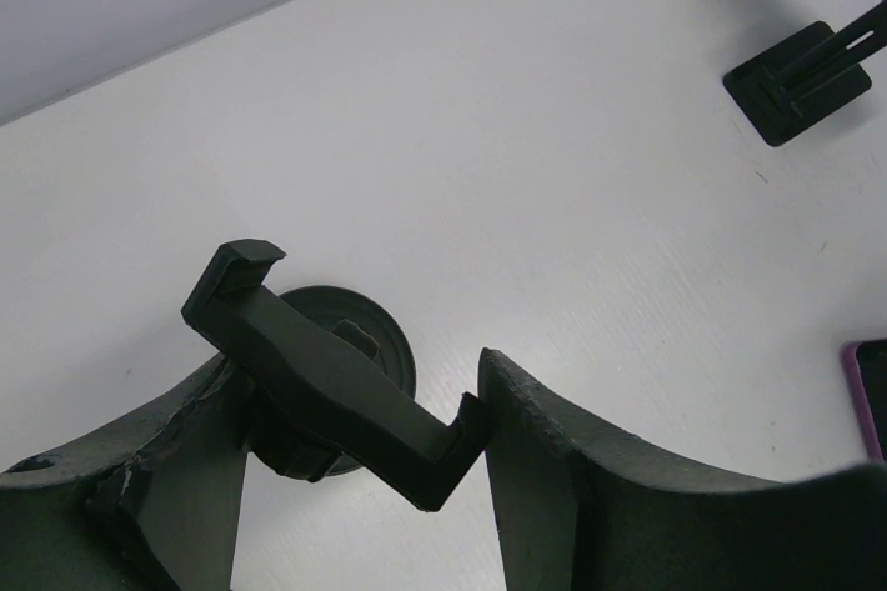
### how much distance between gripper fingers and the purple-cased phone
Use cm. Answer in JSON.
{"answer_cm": 41.0}

